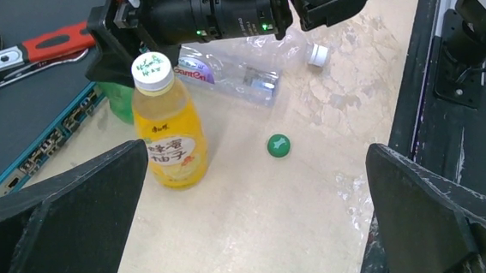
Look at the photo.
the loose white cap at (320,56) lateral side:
right
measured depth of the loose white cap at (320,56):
21.7 inches
